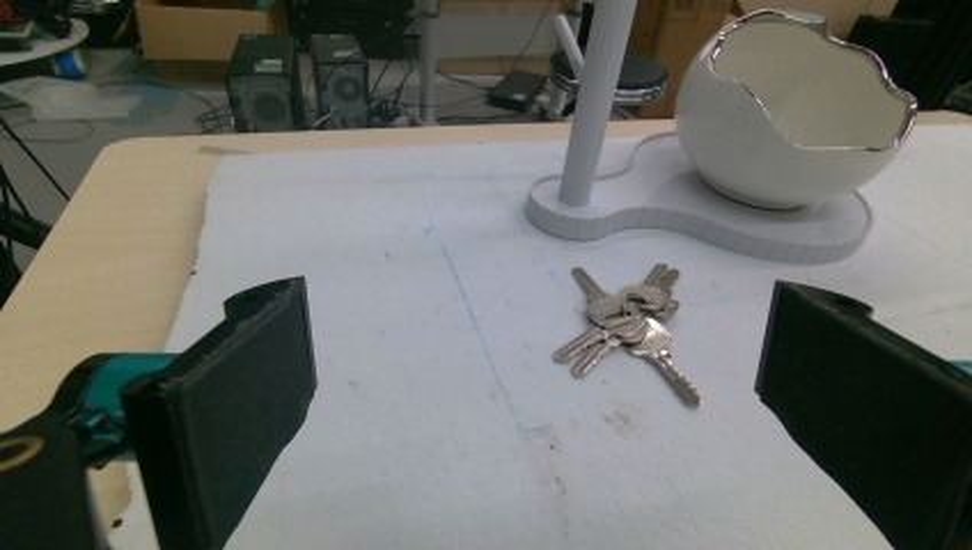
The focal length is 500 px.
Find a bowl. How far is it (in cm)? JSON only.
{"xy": [794, 113], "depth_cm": 36.5}
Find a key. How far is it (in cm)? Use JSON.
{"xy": [649, 349], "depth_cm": 23.9}
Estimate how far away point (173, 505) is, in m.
0.057
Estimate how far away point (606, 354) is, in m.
0.236
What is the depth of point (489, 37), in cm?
204.8
